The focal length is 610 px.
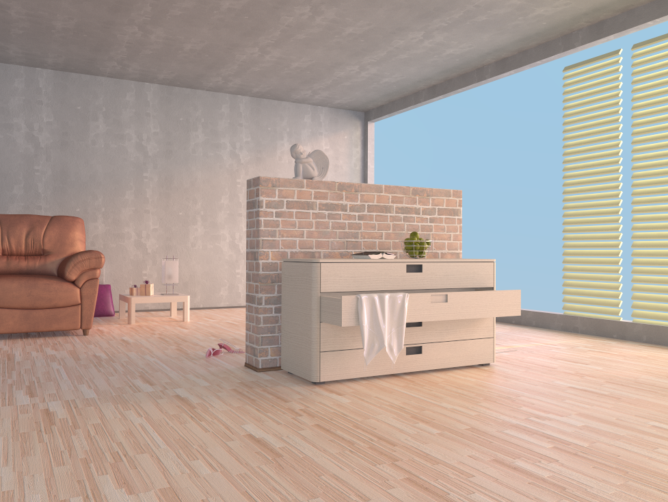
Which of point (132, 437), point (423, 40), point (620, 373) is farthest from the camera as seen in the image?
point (423, 40)

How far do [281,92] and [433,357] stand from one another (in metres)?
4.49

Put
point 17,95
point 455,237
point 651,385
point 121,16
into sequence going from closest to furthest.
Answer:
point 651,385
point 455,237
point 121,16
point 17,95

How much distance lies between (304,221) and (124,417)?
1.47m

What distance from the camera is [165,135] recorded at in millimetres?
6653

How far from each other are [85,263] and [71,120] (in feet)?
7.43

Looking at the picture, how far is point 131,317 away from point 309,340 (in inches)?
116

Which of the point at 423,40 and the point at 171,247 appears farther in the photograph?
the point at 171,247

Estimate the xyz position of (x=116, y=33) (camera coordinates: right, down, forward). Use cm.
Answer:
(-182, -182, 507)

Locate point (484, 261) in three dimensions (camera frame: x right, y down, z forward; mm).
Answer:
(859, 62, 3456)

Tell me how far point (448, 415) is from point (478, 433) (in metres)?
0.25

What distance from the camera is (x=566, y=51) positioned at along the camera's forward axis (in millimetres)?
5045

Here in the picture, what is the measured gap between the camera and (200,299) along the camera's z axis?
22.5ft

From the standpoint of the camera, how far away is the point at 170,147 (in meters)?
6.68

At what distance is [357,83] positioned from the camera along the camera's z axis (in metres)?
6.52

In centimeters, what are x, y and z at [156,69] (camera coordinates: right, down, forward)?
(-178, -182, 608)

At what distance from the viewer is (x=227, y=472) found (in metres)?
1.79

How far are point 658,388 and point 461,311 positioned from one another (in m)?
0.99

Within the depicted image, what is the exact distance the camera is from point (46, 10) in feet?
15.1

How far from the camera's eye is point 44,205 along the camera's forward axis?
240 inches

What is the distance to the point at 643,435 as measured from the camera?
2164 millimetres

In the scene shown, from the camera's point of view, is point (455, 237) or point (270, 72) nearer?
point (455, 237)

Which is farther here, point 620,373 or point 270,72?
point 270,72
